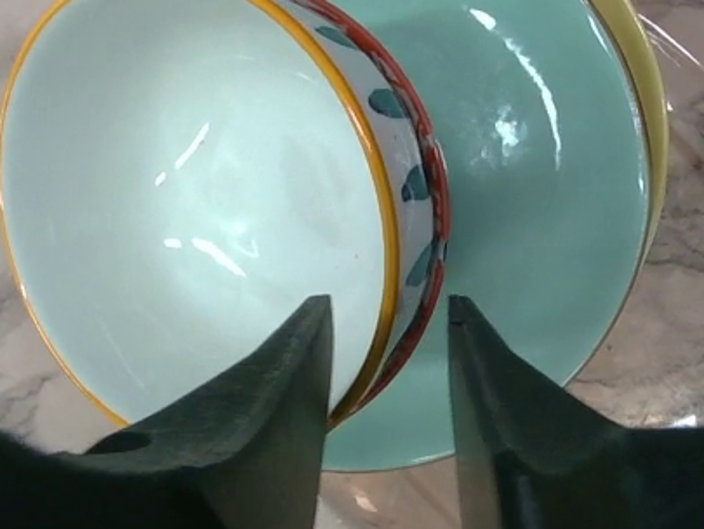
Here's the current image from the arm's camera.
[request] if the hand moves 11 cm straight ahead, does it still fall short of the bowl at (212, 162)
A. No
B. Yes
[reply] A
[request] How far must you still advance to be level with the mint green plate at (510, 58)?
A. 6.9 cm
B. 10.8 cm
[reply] B
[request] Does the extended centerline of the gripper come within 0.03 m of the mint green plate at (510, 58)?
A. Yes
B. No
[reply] B
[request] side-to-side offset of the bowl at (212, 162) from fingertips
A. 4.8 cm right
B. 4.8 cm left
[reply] B
